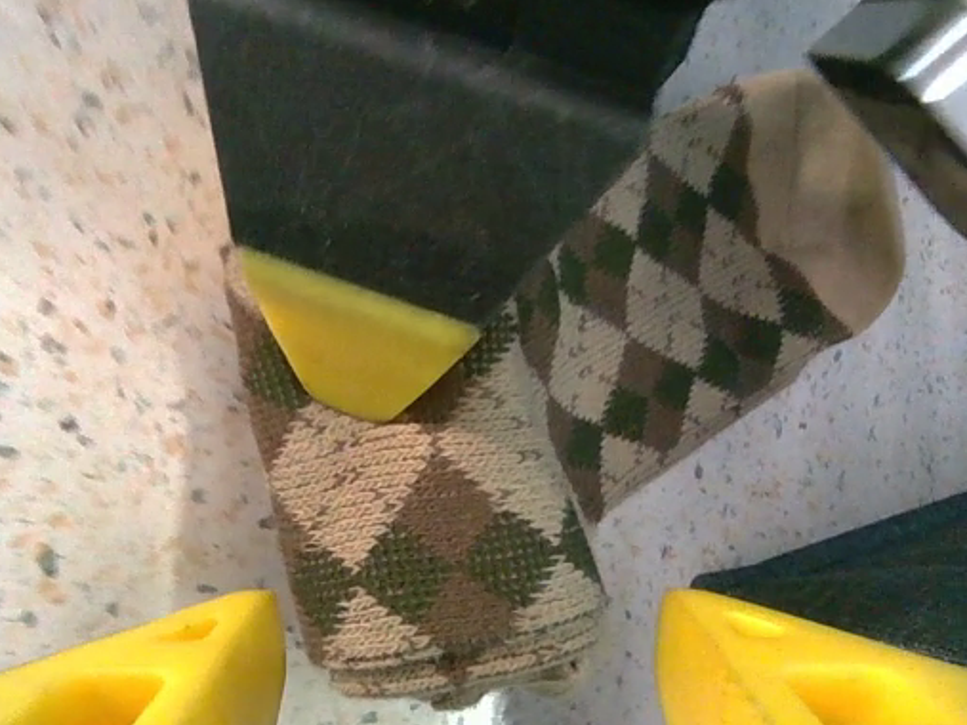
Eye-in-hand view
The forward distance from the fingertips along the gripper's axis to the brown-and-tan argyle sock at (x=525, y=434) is 3.8 cm.
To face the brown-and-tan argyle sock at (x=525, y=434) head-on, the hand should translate 1.0 cm to the right and 0.4 cm up.
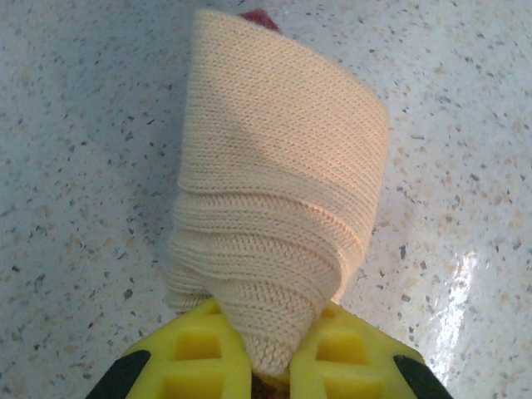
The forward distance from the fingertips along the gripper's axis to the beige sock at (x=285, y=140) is 0.7 cm.
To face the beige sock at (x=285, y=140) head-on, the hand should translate 0.3 cm to the right and 5.0 cm up.
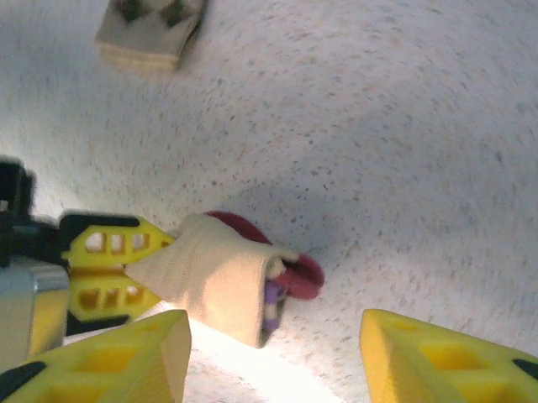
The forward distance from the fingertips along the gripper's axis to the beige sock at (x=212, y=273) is 6.2 cm.
